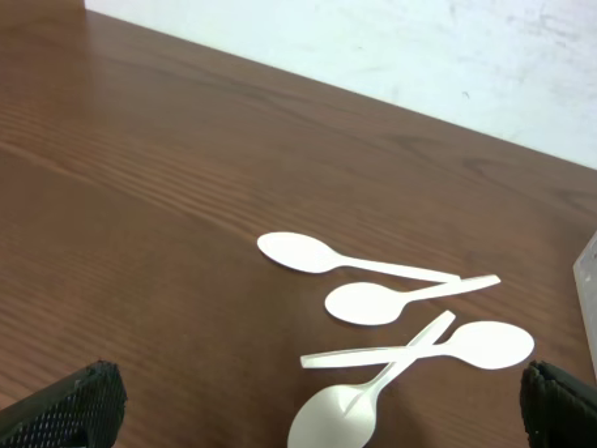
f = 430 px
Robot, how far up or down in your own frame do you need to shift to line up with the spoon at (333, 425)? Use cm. 12.5 cm down
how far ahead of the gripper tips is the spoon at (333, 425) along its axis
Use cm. 9.3 cm
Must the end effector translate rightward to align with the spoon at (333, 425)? yep
